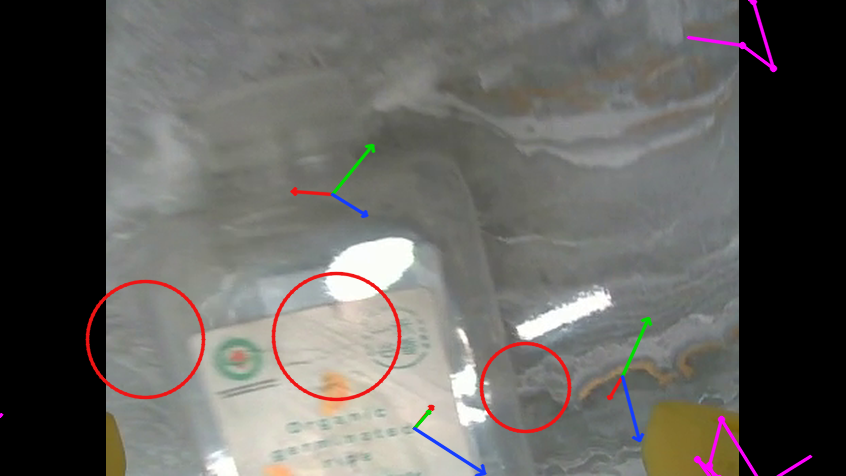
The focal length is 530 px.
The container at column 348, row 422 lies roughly 4.1 cm from the fingertips.
